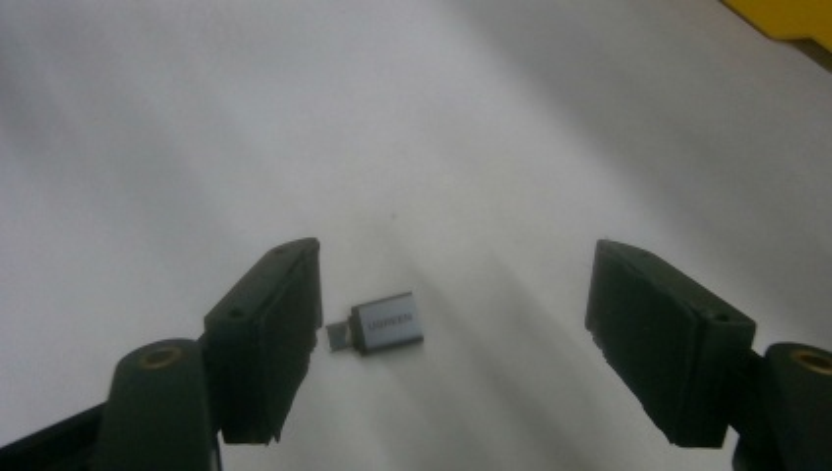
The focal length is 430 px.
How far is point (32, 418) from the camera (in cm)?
11.8
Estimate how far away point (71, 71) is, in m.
0.158
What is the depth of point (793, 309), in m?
0.128
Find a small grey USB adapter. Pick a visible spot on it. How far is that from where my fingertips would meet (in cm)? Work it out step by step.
Where the fingertips would meet: at (449, 260), depth: about 11.2 cm
Small grey USB adapter: at (383, 326), depth: about 11.9 cm
Ahead = object depth - fingertip depth = 11.9 - 11.2 = 0.7 cm
Right of the fingertips: about -1.8 cm
Down from the fingertips: about 1.9 cm
Distance = sqrt(ahead^2 + right^2 + down^2) = sqrt(0.7^2 + (-1.8)^2 + 1.9^2) = 2.7 cm
